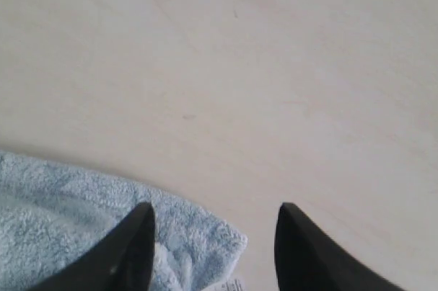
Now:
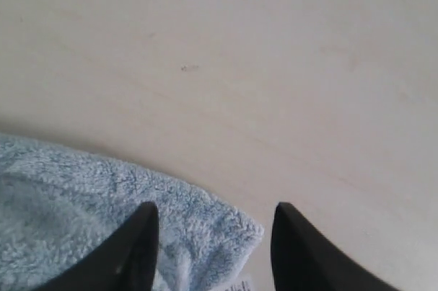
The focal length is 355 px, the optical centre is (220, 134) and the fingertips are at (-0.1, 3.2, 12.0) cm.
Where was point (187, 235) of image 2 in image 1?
[188, 242]
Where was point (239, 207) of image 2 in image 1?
[228, 220]
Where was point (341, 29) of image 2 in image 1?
[301, 85]
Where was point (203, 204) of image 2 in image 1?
[200, 216]
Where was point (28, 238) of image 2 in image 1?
[78, 231]
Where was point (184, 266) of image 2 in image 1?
[187, 267]
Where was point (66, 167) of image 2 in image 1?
[102, 186]
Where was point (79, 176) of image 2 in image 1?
[111, 193]
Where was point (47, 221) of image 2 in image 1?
[89, 222]
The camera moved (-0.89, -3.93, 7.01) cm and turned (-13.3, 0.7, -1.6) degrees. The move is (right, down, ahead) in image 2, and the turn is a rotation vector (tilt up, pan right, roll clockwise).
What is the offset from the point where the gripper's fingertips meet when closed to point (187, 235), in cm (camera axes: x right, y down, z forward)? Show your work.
Match in image 1: (188, 242)
Lens distortion: small
With the camera's turn undone = (188, 242) rotated by (13.3, -0.7, 1.6) degrees = (183, 156)
Parallax in y = 156 - 235 = -79 px
Pixels from centre = 156 - 134 = 22 px
Depth = (focal length * move down - pixels from centre * move ahead) / parallax = (355 * (-3.93) - 22 * 7.01) / (-79) = (-1395.15 - 154.22) / (-79) = -1549.37 / (-79) = 19.6 cm
Right of the camera = (x - centre x) * depth / focal length = (187 - 220) * 19.6 / 355 = -1.8 cm
Down from the camera = (y - centre y) * depth / focal length = (235 - 134) * 19.6 / 355 = 5.6 cm
Offset = (right, down, depth) - fingertips = (-1.8, 5.6, 19.6) - (-0.1, 3.2, 12.0) = (-1.7, 2.4, 7.6) cm
Would the fingertips close on that exact spot? no
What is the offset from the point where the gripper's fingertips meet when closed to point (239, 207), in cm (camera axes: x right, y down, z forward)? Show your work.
Match in image 1: (228, 220)
Lens distortion: small
With the camera's turn undone = (228, 220) rotated by (13.3, -0.7, 1.6) degrees = (222, 136)
Parallax in y = 136 - 207 = -71 px
Pixels from centre = 136 - 134 = 2 px
Depth = (focal length * move down - pixels from centre * move ahead) / parallax = (355 * (-3.93) - 2 * 7.01) / (-71) = (-1395.15 - 14.02) / (-71) = -1409.17 / (-71) = 19.8 cm
Right of the camera = (x - centre x) * depth / focal length = (239 - 220) * 19.8 / 355 = 1.1 cm
Down from the camera = (y - centre y) * depth / focal length = (207 - 134) * 19.8 / 355 = 4.1 cm
Offset = (right, down, depth) - fingertips = (1.1, 4.1, 19.8) - (-0.1, 3.2, 12.0) = (1.2, 0.9, 7.8) cm
Would the fingertips close on that exact spot? no
